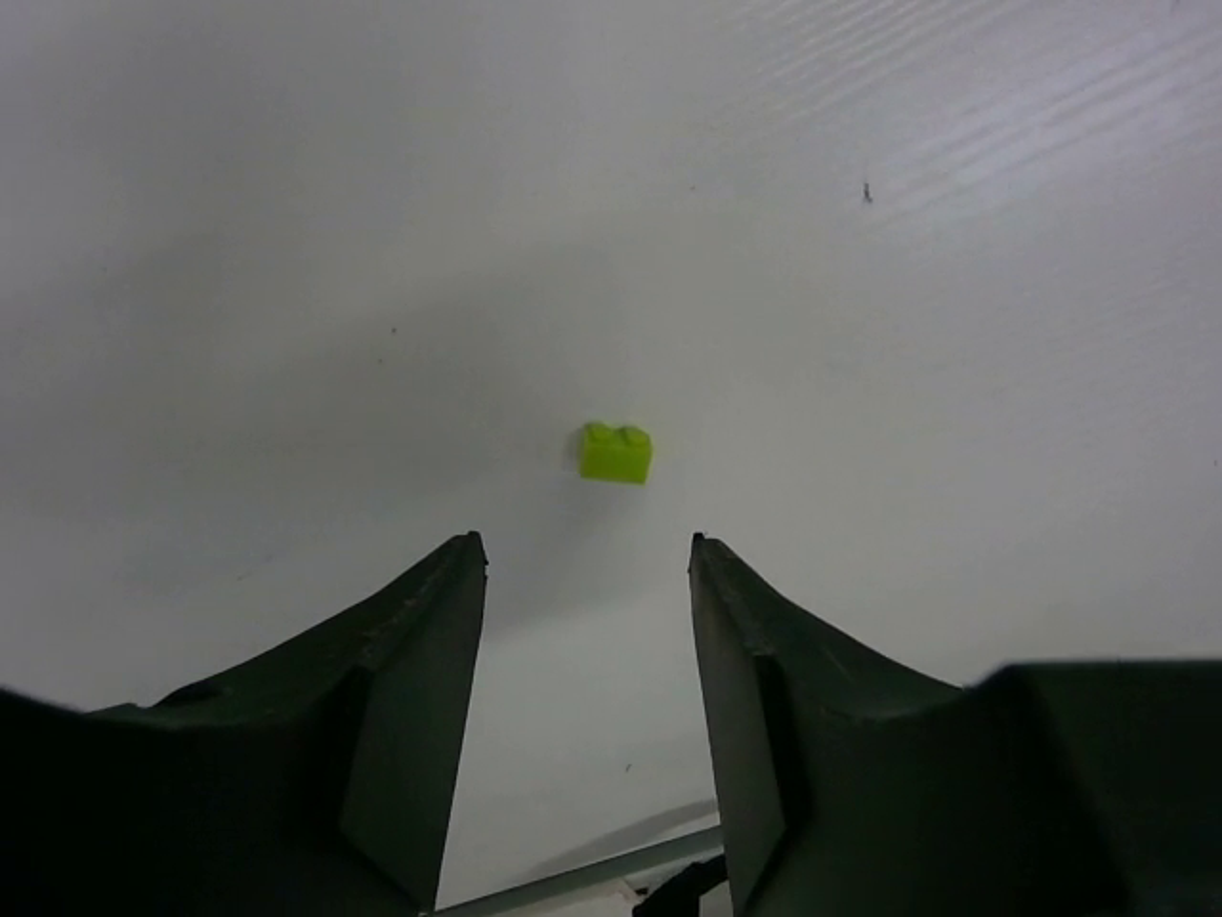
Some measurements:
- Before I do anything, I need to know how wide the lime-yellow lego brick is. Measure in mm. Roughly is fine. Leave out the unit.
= 16
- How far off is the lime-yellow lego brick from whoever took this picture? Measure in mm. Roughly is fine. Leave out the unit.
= 171
